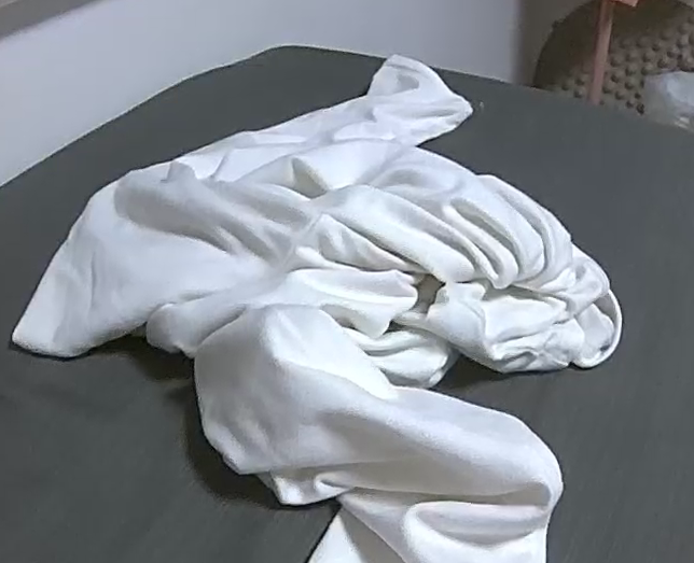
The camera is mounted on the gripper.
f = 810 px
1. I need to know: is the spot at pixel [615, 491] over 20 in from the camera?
no
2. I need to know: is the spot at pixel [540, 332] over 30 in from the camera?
no
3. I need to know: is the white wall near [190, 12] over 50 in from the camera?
no
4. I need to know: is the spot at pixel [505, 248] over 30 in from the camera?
no
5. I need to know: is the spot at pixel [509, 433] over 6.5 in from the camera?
yes
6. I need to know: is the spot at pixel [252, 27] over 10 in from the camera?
yes
